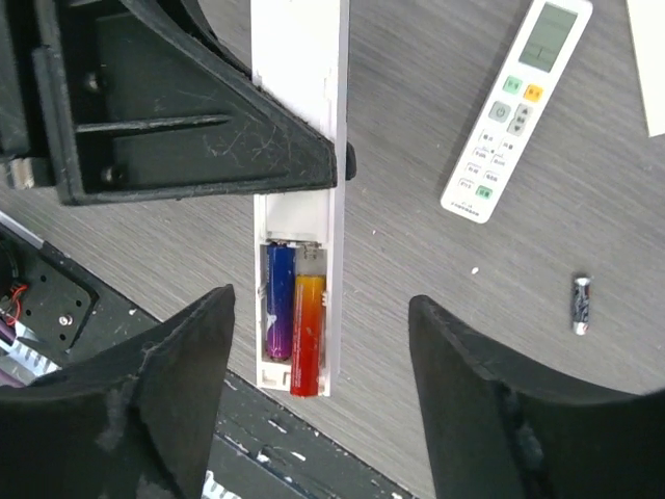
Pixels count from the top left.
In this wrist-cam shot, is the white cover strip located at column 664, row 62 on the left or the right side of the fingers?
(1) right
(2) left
1
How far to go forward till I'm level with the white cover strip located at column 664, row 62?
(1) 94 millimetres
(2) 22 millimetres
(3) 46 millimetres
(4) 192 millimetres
4
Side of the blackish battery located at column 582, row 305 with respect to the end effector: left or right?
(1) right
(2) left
1
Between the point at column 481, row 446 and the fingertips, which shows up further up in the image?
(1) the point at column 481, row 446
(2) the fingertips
2
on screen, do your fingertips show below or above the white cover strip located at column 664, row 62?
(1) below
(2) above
1
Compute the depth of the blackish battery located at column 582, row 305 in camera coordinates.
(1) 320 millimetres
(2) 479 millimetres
1
